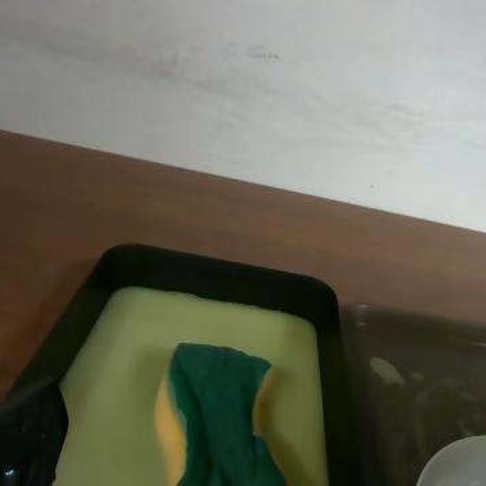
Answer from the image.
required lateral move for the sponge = left
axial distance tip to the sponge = 13.5 cm
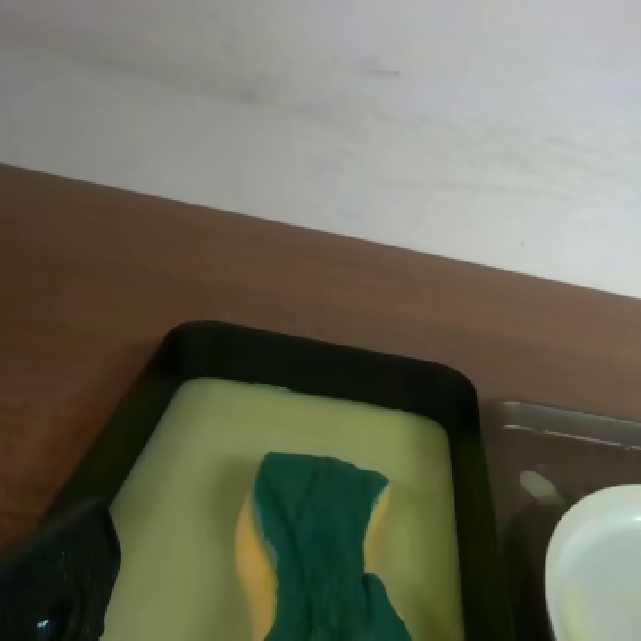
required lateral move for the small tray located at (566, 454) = right
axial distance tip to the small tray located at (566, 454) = 24.0 cm
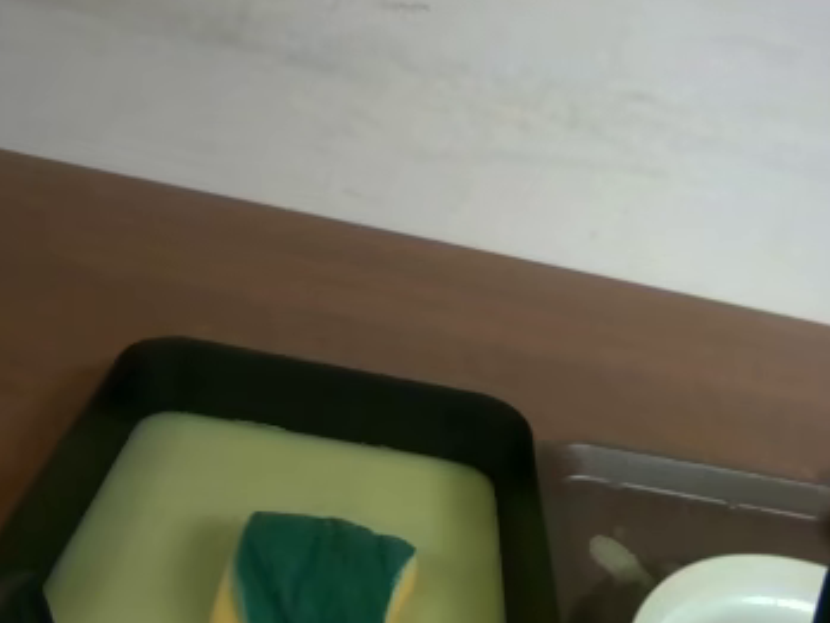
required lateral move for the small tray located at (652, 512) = right
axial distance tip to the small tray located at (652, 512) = 24.1 cm
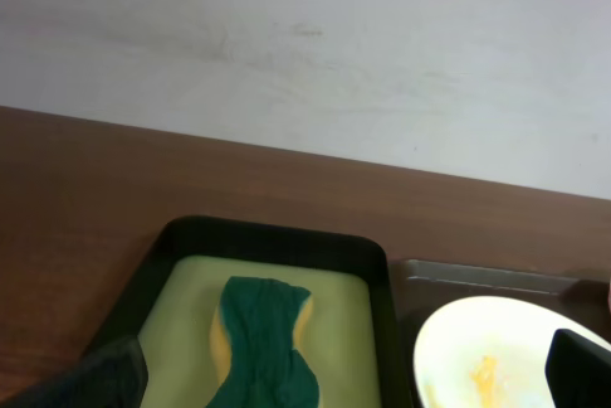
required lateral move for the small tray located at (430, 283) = right
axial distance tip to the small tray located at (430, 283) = 25.6 cm
